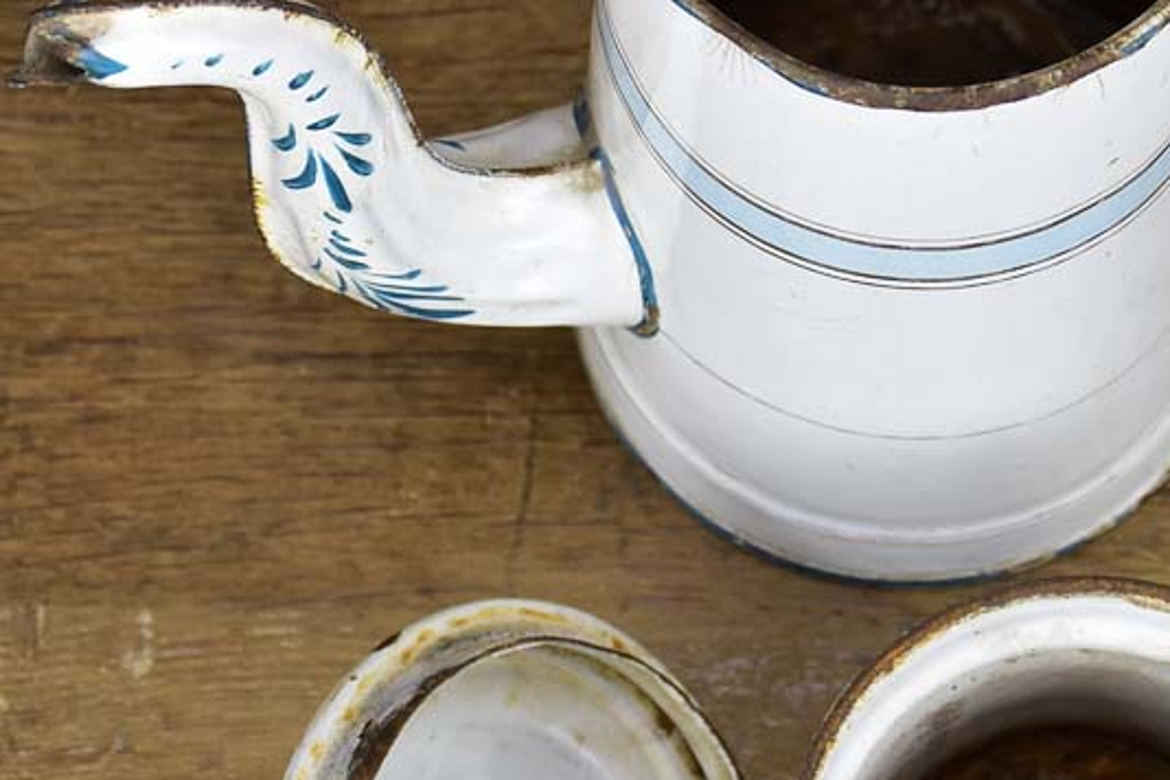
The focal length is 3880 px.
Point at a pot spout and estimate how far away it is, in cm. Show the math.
Location: (364, 158)
Edges: (60, 1), (651, 310)
Apparent size = √((651 − 60)² + (310 − 1)²) = 667 px
Physical size ≈ 11.4 cm
Distance from the camera = focal length × physical size / apparent size = 3880 × 11.4 / 667 = 66.3 cm
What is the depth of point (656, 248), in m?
0.673
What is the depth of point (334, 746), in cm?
66.8
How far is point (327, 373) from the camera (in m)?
0.756
